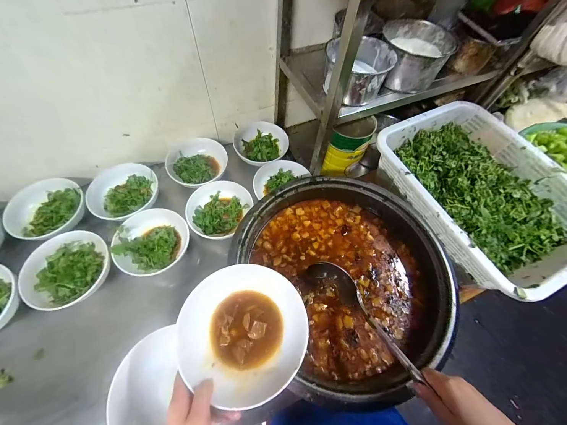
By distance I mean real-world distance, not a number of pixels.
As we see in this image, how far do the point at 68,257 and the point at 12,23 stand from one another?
0.474m

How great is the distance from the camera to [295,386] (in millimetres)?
386

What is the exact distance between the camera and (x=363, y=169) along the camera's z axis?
900 mm

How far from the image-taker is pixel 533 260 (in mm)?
577

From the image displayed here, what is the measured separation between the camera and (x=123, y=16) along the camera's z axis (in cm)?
47.7

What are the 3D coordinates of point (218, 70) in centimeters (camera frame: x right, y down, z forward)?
(-17.1, -37.6, 63.7)

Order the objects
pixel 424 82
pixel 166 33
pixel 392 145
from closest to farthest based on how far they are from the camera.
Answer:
pixel 166 33, pixel 424 82, pixel 392 145

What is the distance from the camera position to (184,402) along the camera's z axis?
1.002 feet

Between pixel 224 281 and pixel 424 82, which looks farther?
pixel 424 82

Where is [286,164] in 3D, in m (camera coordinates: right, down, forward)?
(0.009, -0.151, 0.760)

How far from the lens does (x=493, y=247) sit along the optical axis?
0.602 metres

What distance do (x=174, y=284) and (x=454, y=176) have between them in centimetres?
81.4

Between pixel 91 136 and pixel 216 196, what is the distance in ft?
1.181

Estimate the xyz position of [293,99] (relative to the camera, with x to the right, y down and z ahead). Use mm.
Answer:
(34, -388, 831)

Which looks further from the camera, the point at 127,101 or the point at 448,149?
the point at 448,149

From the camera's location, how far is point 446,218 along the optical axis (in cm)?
52.4

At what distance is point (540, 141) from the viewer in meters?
0.782

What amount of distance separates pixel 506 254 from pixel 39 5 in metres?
1.086

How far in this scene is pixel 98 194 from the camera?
68.6 cm

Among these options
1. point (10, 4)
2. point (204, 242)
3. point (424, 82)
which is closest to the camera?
point (10, 4)

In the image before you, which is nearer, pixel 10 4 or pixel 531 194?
pixel 10 4

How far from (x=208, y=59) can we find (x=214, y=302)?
575 mm

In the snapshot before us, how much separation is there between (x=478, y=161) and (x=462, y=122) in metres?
0.160
